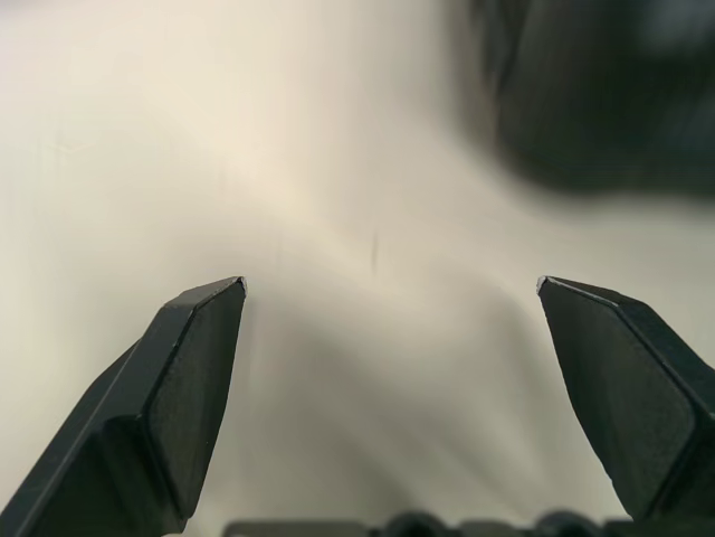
1. Is it the case that the spot at (294,246) is closer to the camera than the spot at (160,408)? Yes or no?
no
2. Using depth, how far is the spot at (160,408) from the spot at (136,464)?
8 millimetres
3. What's the distance to the spot at (136,464) from the camera position?
61 millimetres
